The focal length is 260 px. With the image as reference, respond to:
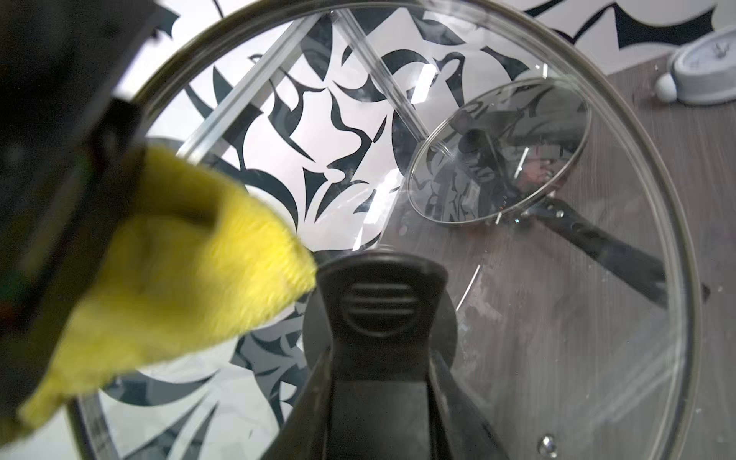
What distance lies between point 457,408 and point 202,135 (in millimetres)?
504

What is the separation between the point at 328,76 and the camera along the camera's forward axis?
63.6 centimetres

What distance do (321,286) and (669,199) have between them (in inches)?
6.22

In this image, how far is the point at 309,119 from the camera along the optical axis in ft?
1.955

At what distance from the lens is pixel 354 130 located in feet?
2.233

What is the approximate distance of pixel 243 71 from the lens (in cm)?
49.5

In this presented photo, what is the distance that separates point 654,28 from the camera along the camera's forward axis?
17.38 inches

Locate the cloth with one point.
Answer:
[171,270]

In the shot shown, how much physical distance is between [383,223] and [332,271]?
64.2cm

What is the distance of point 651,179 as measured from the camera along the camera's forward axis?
12.0 cm

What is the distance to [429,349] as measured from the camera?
0.270 ft

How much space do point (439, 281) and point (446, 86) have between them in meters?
0.705

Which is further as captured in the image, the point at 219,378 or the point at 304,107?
the point at 304,107

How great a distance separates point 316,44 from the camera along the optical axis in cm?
61.9

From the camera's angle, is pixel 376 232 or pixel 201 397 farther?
pixel 376 232

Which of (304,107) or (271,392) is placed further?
(304,107)

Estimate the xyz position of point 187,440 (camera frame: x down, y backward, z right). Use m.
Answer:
(0.315, -0.392, -0.288)

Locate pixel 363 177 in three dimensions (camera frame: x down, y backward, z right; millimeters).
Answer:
(-110, -688, -30)
